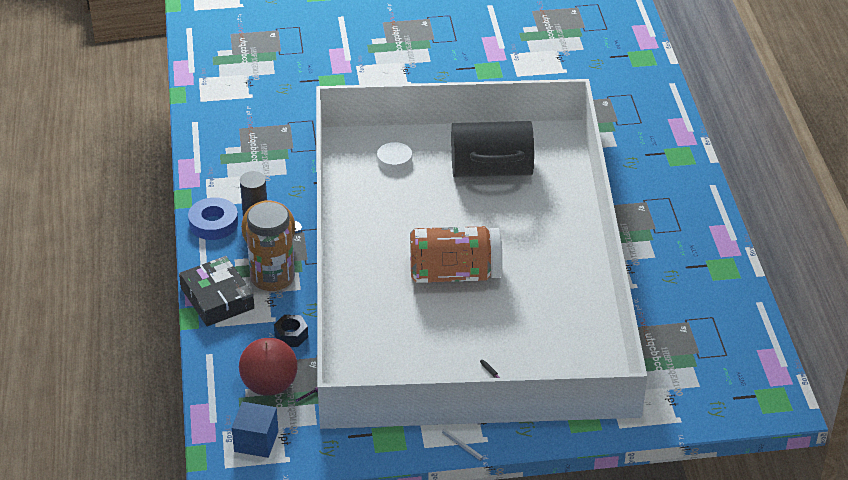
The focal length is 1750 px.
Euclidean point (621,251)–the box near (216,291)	1.8 feet
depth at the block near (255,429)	6.9 feet
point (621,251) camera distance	7.5 feet
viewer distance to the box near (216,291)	7.5 feet
